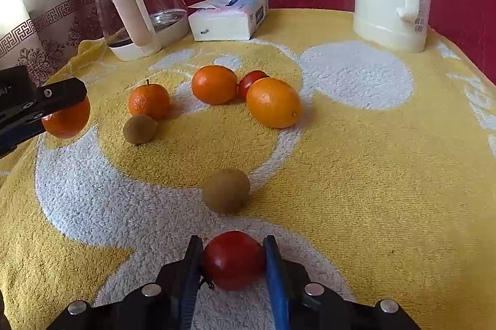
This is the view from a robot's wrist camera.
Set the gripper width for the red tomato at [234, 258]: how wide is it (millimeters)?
Approximately 27 millimeters.
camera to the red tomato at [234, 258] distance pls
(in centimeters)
The red tomato at [234, 258] sits about 10.6 centimeters away.
